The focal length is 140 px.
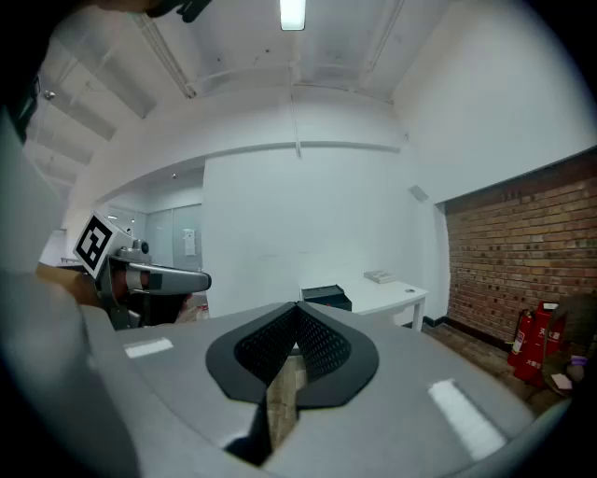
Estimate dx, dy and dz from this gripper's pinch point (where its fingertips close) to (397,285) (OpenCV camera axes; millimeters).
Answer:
(725, 313, 776)

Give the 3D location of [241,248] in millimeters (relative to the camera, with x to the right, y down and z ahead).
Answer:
(-529, 121, 1209)

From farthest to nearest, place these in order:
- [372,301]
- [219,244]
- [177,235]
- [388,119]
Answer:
[177,235] → [388,119] → [219,244] → [372,301]

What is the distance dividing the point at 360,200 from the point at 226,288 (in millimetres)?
1529

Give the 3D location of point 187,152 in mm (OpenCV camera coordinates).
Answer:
(-1249, -923, 1190)

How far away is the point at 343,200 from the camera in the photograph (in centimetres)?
128.4

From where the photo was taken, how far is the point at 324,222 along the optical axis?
1262 millimetres

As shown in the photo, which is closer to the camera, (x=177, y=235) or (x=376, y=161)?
(x=376, y=161)

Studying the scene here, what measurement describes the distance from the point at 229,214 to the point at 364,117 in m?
1.88

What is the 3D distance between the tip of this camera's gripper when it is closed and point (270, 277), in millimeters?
1174

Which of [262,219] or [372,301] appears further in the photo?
[262,219]

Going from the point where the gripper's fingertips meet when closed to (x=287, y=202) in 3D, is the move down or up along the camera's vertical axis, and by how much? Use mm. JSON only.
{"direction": "up", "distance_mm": 355}

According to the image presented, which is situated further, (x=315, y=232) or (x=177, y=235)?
(x=177, y=235)

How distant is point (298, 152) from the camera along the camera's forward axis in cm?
127.7

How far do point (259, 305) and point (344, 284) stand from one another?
0.78 meters

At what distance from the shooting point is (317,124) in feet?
4.19

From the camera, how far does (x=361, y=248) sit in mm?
1263

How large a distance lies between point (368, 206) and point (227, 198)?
4.505 ft

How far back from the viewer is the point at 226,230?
3.972 ft

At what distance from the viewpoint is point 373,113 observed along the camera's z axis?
1329 mm

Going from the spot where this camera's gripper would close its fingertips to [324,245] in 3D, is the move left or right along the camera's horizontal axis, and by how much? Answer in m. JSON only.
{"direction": "right", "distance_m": 0.224}

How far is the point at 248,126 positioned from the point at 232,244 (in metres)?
1.25

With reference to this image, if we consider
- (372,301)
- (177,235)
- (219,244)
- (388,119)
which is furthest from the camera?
(177,235)

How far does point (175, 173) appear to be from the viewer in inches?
51.91

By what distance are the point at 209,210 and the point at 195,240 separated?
6.405ft

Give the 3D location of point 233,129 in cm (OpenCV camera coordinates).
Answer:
(-72.0, -115.2, 123.5)

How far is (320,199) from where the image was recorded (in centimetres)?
127.3
